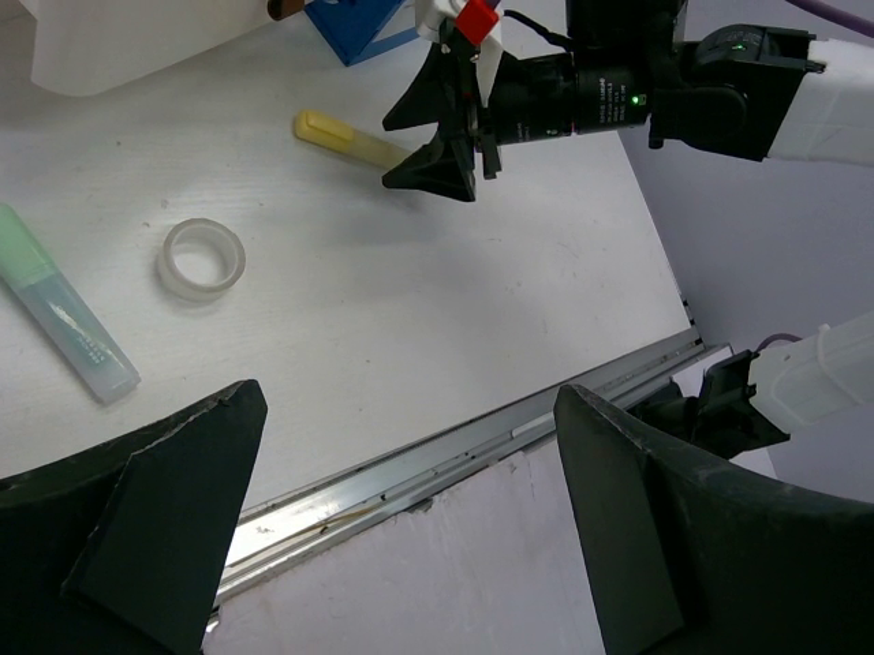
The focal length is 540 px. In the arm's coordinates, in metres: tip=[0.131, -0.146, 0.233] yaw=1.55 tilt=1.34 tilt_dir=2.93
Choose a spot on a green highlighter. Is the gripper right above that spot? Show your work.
Green highlighter: at (29, 269)
Where the gripper would land: (181, 473)
Error right in the picture ≈ -0.097 m
Error up in the picture ≈ 0.093 m
Picture right, in the arm's axes = (cos(yaw), sin(yaw)) = (cos(1.55), sin(1.55)) = (0.021, 1.000)
Picture up, in the arm's axes = (-sin(yaw), cos(yaw)) = (-1.000, 0.021)
Move = error right * picture right + error up * picture up = -0.097 * (0.021, 1.000) + 0.093 * (-1.000, 0.021) = (-0.095, -0.095) m
Goal = tip + move = (0.131, -0.146) + (-0.095, -0.095) = (0.036, -0.241) m
Distance to move = sqrt((-0.095)^2 + (-0.095)^2) = 0.134 m
Lined up (within 0.02 m)? 0.134 >= 0.02, so no
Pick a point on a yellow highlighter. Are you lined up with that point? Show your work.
Yellow highlighter: at (317, 128)
Where the gripper would land: (181, 473)
Error right in the picture ≈ 0.049 m
Error up in the picture ≈ 0.266 m
Picture right, in the arm's axes = (cos(yaw), sin(yaw)) = (cos(1.55), sin(1.55)) = (0.021, 1.000)
Picture up, in the arm's axes = (-sin(yaw), cos(yaw)) = (-1.000, 0.021)
Move = error right * picture right + error up * picture up = 0.049 * (0.021, 1.000) + 0.266 * (-1.000, 0.021) = (-0.265, 0.055) m
Goal = tip + move = (0.131, -0.146) + (-0.265, 0.055) = (-0.134, -0.091) m
Distance to move = sqrt((-0.265)^2 + 0.055^2) = 0.271 m
Lined up (within 0.02 m)? 0.271 >= 0.02, so no
